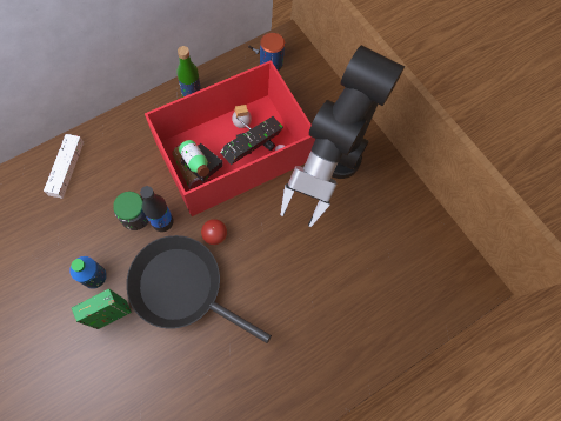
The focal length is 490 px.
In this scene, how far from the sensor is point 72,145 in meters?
1.381

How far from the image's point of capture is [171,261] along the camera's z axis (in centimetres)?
132.3

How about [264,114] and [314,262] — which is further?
[264,114]

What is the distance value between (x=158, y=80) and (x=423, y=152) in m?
0.960

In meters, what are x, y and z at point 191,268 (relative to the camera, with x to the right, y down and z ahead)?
(-0.240, 0.156, 1.320)

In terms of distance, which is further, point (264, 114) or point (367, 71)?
point (264, 114)

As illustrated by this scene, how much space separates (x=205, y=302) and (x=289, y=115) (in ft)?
1.871

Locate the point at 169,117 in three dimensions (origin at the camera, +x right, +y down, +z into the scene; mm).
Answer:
(-307, -259, 1343)

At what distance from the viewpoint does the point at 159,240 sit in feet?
4.268

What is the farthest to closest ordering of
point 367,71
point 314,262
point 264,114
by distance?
point 264,114 → point 314,262 → point 367,71

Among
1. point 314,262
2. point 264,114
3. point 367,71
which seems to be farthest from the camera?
point 264,114

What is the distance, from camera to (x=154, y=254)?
1.320 metres

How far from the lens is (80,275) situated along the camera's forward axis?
1188 mm

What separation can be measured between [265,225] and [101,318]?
19.11 inches

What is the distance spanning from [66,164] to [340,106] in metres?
0.802

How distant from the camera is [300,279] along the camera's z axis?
1333 millimetres

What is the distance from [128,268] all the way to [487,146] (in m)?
1.699

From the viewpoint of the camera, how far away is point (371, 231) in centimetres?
138.9

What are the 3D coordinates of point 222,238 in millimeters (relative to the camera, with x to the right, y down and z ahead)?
(-154, 73, 1311)

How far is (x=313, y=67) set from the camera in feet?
5.107

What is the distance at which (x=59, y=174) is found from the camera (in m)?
1.350

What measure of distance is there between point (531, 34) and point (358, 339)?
1.996m
